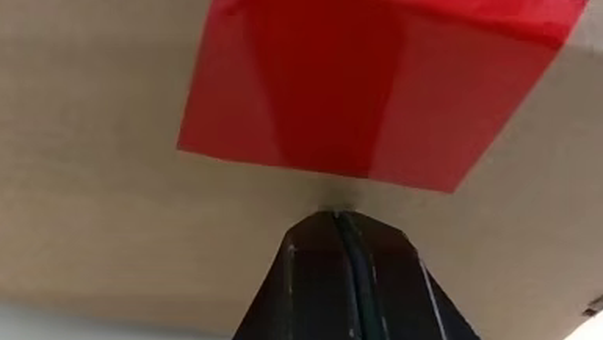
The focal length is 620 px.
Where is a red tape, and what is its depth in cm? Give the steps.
Position in the image: (379, 74)
Edge pixels: (201, 44), (528, 92)
Apparent size = sqrt((528 - 201)^2 + (92 - 44)^2) = 331 px
True size: about 4.0 cm
Depth = focal length * true size / apparent size = 620 * 4.0 / 331 = 7.5 cm
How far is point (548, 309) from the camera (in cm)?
11.5
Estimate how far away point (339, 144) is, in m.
0.081
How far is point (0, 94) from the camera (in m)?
0.075
